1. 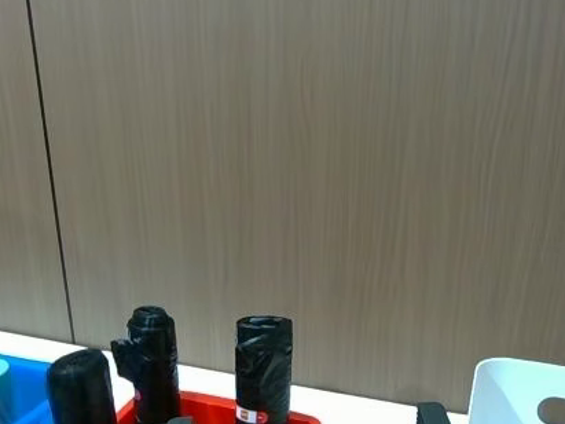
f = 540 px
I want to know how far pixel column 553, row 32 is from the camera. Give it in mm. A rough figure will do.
458 mm
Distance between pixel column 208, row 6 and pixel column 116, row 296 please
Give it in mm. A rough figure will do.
371 mm
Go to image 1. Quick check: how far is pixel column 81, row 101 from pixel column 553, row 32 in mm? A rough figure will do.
501 mm
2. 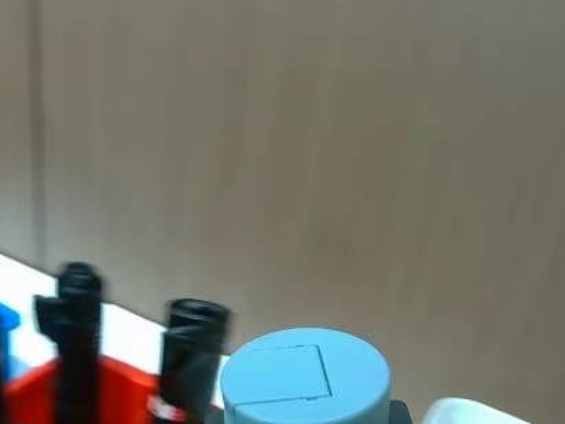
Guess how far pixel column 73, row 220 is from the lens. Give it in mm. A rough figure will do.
660 mm
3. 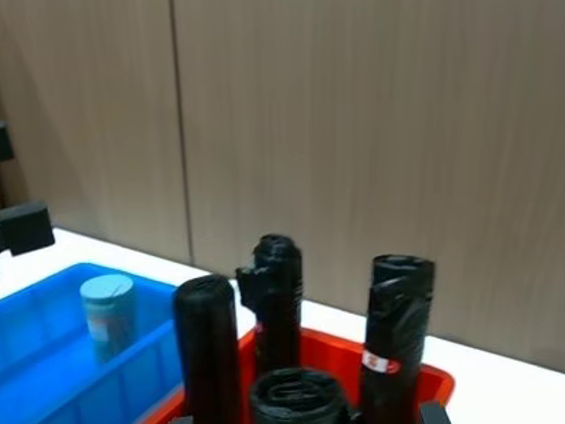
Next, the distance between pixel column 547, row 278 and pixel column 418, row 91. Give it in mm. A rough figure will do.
217 mm
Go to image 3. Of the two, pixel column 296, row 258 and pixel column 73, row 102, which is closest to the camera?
Pixel column 296, row 258
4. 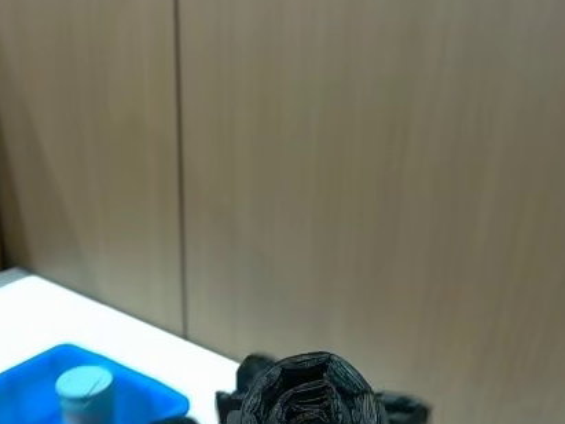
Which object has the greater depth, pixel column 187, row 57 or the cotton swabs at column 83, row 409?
Pixel column 187, row 57
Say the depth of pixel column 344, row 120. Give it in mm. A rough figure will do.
510 mm
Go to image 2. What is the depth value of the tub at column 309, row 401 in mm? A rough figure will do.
126 mm
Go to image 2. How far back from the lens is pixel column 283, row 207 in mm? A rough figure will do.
528 mm
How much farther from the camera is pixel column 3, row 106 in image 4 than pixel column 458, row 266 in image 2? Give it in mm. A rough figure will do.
329 mm
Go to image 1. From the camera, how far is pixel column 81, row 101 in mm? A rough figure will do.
651 mm
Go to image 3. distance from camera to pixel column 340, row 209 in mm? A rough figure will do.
605 mm
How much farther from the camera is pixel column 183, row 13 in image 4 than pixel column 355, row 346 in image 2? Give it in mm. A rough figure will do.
443 mm
